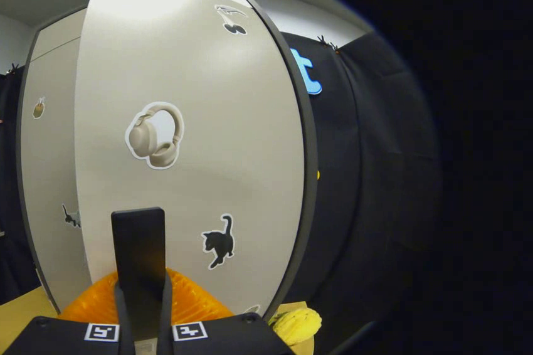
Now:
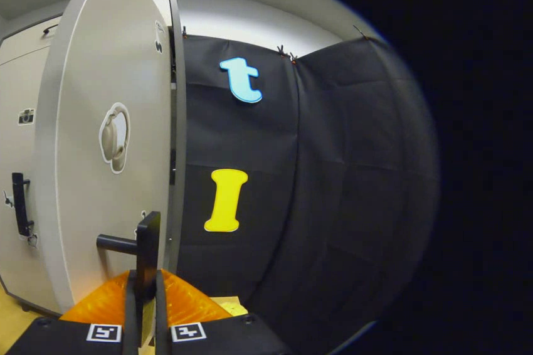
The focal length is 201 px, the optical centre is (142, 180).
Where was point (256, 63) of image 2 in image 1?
[306, 53]
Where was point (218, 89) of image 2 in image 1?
hidden
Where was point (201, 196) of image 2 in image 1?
hidden
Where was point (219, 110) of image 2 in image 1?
hidden
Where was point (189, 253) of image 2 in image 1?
hidden
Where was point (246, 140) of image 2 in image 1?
[314, 133]
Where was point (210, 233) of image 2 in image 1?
hidden
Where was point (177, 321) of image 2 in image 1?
on the gripper
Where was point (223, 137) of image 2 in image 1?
hidden
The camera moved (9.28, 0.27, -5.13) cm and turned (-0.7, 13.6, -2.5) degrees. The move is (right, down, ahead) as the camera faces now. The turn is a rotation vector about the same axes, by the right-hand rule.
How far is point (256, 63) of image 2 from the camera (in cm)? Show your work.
Match in image 1: (306, 53)
Lens distortion: too large to triangulate
Depth ≈ 63.8 cm
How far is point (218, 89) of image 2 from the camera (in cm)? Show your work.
Match in image 1: hidden, so can't triangulate
Depth ≈ 67.5 cm
